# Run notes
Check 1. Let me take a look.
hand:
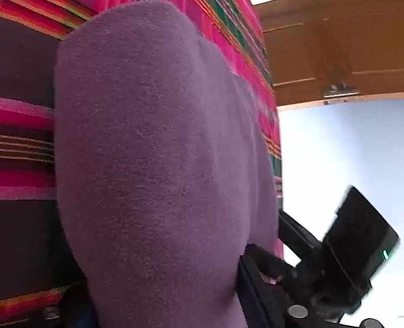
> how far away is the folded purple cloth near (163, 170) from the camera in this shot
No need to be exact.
Approximately 88 millimeters.
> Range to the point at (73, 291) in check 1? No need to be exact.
About 84 millimeters.
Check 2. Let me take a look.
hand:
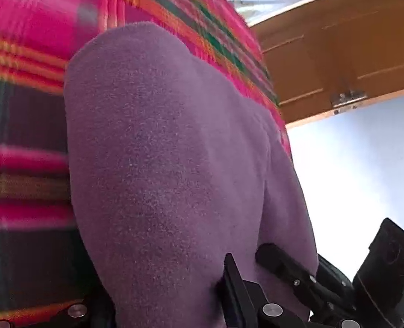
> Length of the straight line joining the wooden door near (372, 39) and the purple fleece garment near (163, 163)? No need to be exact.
It's about 1658 millimeters.
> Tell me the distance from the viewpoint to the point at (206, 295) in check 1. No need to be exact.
Roughly 94 millimeters.
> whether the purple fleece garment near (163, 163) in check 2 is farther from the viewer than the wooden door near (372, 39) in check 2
nope
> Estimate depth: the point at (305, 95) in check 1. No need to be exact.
Roughly 1191 millimeters.
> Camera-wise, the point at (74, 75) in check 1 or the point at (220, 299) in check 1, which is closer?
The nearer one is the point at (74, 75) in check 1.
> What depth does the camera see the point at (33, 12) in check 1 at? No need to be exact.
It's about 84 millimeters away.
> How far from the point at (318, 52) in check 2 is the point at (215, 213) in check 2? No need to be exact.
1606 millimeters
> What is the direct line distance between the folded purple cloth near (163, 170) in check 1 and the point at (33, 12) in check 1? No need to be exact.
Estimated: 92 millimeters.
